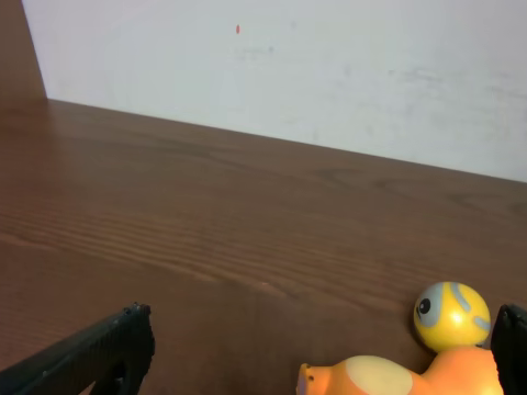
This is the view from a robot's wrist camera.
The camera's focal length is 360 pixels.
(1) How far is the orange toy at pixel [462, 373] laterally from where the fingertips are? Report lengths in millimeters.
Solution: Should be 88 mm to the right.
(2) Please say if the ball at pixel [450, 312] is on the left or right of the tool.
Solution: The ball at pixel [450, 312]? right.
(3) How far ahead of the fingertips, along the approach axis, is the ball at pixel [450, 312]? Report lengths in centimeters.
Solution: Looks like 13.0 cm.
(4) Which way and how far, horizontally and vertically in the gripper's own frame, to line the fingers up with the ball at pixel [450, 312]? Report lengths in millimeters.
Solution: It's 99 mm to the right and 120 mm down.
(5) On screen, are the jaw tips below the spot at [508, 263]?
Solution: Yep.
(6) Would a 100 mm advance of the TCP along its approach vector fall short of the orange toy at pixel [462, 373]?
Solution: nope
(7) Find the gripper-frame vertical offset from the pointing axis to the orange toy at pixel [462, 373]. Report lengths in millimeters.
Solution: It's 116 mm down.
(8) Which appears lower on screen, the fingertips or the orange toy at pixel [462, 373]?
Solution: In the image, the orange toy at pixel [462, 373] appears lower than the fingertips.
